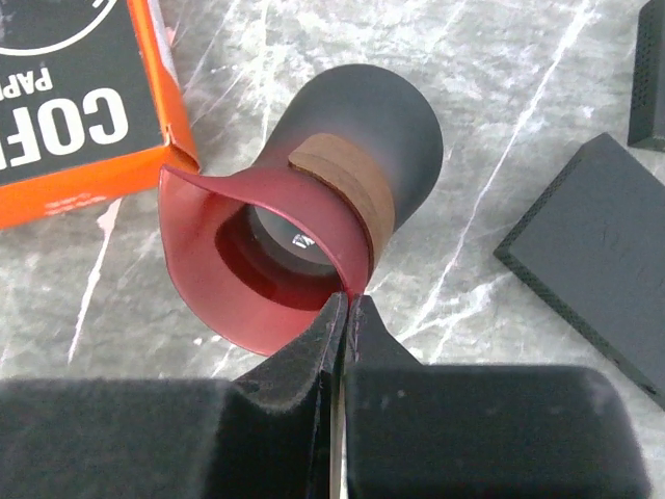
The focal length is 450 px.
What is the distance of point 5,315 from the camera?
0.914 ft

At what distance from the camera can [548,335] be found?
0.279m

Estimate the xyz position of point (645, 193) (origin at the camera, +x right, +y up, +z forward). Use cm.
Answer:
(19.3, 3.4, 26.0)

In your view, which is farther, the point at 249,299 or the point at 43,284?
the point at 43,284

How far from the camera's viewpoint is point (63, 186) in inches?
9.47

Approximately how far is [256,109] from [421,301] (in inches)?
6.29

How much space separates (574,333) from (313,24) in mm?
262

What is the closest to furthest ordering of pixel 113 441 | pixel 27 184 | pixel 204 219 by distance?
pixel 113 441 → pixel 204 219 → pixel 27 184

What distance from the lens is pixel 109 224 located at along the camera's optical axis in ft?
0.928

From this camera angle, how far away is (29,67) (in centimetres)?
23.2

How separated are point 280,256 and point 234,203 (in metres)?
0.029

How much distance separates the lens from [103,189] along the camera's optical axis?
0.835 feet

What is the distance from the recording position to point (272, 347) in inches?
6.97

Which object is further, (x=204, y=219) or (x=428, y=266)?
(x=428, y=266)

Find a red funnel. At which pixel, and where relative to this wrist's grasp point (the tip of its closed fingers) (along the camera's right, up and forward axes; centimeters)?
[222, 286], offset (-4.9, 0.3, 3.2)

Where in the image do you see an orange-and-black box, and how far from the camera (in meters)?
(25, 114), 0.232 meters

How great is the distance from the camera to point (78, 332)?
278mm

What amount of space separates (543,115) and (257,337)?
238 millimetres

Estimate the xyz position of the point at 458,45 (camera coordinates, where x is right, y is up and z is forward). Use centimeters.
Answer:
(8.4, 13.6, 29.3)
